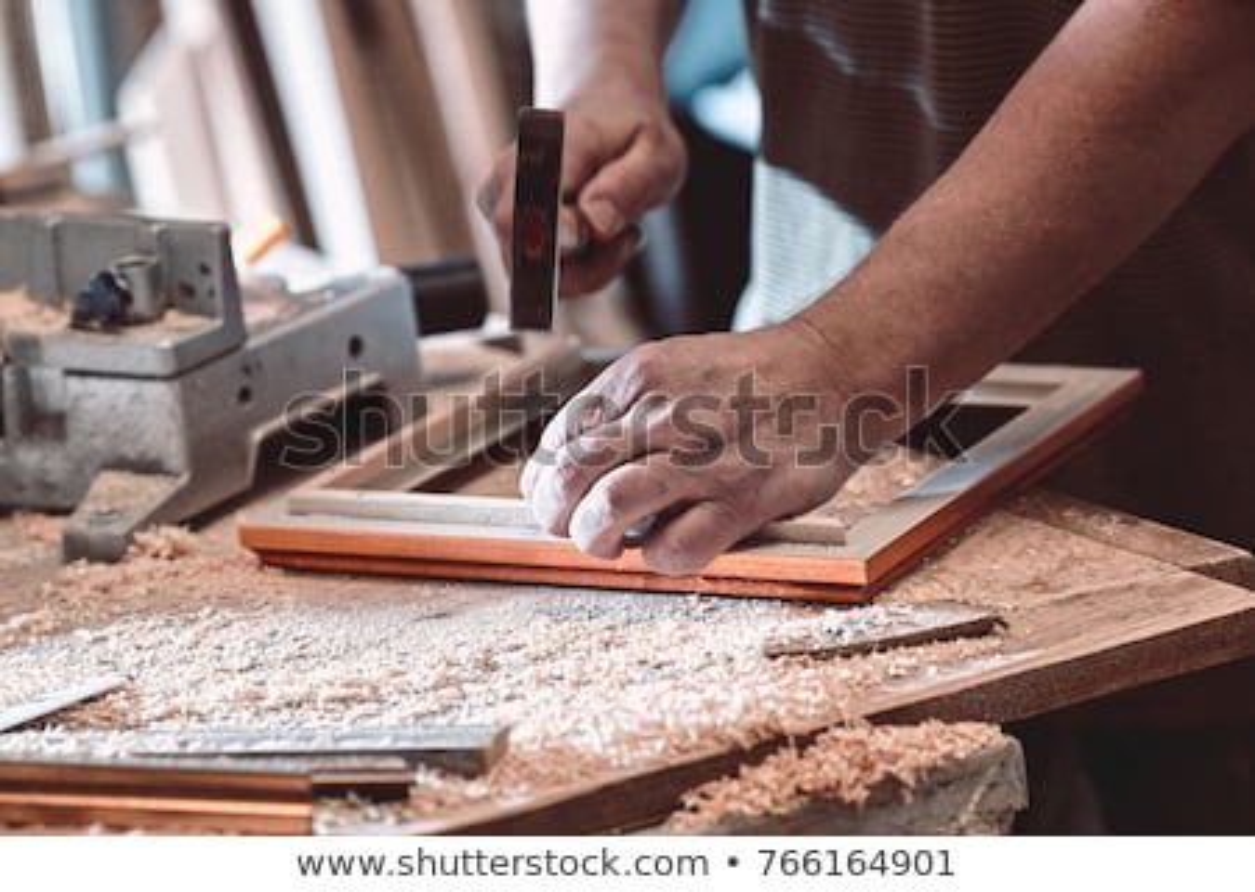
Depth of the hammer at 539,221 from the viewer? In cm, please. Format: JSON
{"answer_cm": 158.5}
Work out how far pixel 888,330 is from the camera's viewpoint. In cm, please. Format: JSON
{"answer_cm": 153.5}
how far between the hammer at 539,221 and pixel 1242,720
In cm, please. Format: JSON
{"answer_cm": 54.6}
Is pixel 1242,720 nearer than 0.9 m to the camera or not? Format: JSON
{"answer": false}
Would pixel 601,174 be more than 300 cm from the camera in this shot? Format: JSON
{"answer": false}
